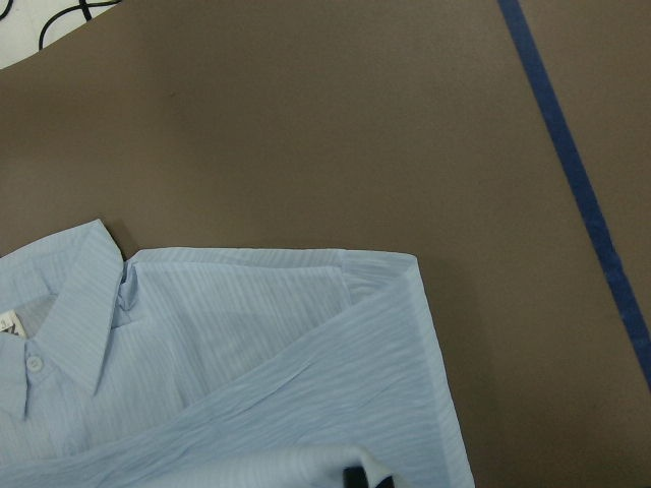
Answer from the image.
farther from camera: the collar at [61, 304] or pixel [422, 40]? collar at [61, 304]
farther from camera: pixel [597, 154] or pixel [203, 382]? pixel [203, 382]
farther from camera: pixel [408, 459] or pixel [139, 240]? pixel [139, 240]
From where this photo was taken, how far away is pixel [107, 432] (millimeters)? Number only. 336
camera to pixel [216, 24] distance pls
Measure in millimeters. Number only. 317
